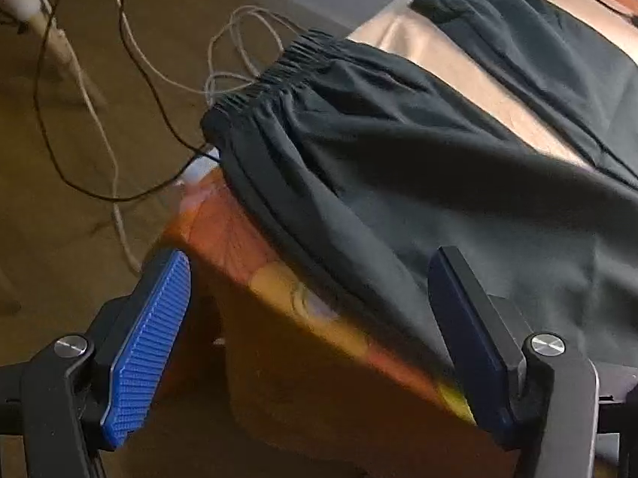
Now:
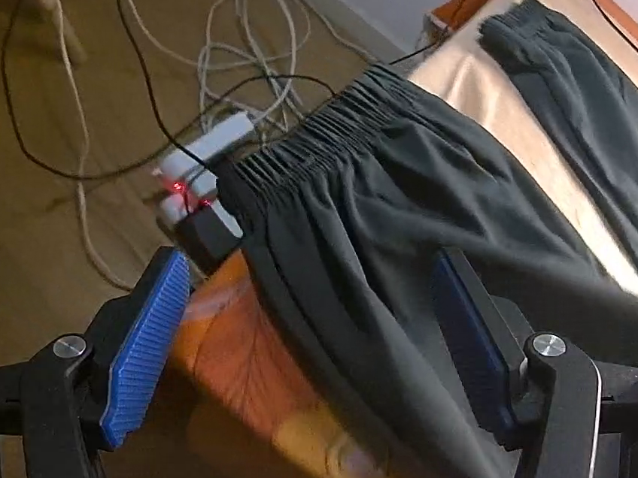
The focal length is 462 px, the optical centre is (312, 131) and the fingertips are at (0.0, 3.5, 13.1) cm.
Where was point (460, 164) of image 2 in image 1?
[381, 83]
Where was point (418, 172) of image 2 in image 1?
[343, 91]
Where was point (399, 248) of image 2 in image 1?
[330, 136]
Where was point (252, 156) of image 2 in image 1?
[221, 101]
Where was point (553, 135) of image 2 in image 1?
[480, 61]
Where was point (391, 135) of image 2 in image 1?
[322, 71]
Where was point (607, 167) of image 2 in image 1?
[538, 79]
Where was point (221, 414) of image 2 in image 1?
[213, 272]
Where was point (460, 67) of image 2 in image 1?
[390, 25]
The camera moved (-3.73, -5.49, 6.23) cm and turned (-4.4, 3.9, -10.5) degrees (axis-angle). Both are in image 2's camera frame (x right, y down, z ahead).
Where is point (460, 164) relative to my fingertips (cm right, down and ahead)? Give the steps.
Same point in image 1: (381, 83)
Lens distortion: small
With the camera's turn undone = (381, 83) rotated by (4.4, -3.9, 10.5) degrees = (361, 58)
Parallax in y = 58 - 164 = -106 px
Pixels from centre = 58 - 131 = -73 px
Depth = (focal length * move down - pixels from centre * move ahead) / parallax = (462 * (-5.49) - (-73) * 6.23) / (-106) = (-2536.38 - (-454.79)) / (-106) = -2081.59 / (-106) = 19.6 cm
Right of the camera ~ 6.5 cm
Down from the camera ~ 1.5 cm
Offset = (right, down, depth) - fingertips = (6.5, 1.5, 19.6) - (0.0, 3.5, 13.1) = (6.5, -2.0, 6.5) cm
Is that point where the fingertips would close? no
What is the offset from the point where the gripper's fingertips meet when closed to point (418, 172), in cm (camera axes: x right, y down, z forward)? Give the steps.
Same point in image 1: (343, 91)
Lens distortion: small
With the camera's turn undone = (343, 91) rotated by (4.4, -3.9, 10.5) degrees = (322, 59)
Parallax in y = 59 - 172 = -113 px
Pixels from centre = 59 - 131 = -72 px
Depth = (focal length * move down - pixels from centre * move ahead) / parallax = (462 * (-5.49) - (-72) * 6.23) / (-113) = (-2536.38 - (-448.56)) / (-113) = -2087.82 / (-113) = 18.5 cm
Right of the camera = (x - centre x) * depth / focal length = (418 - 312) * 18.5 / 462 = 4.2 cm
Down from the camera = (y - centre y) * depth / focal length = (172 - 131) * 18.5 / 462 = 1.6 cm
Offset = (right, down, depth) - fingertips = (4.2, 1.6, 18.5) - (0.0, 3.5, 13.1) = (4.2, -1.9, 5.4) cm
Is that point where the fingertips would close? no
